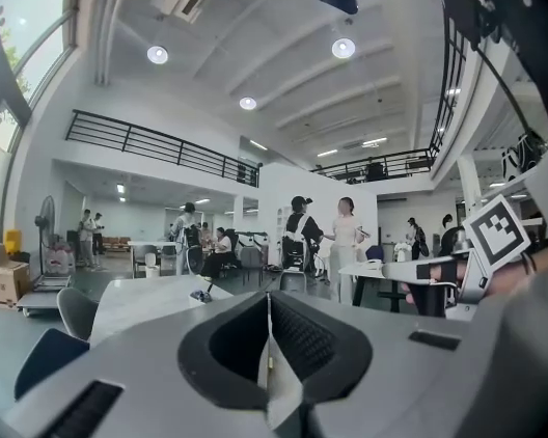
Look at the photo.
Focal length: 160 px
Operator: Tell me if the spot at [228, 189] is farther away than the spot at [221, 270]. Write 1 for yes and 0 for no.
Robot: 1
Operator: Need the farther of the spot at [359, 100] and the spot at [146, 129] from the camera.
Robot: spot at [359, 100]
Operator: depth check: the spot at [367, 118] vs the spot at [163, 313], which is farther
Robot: spot at [367, 118]
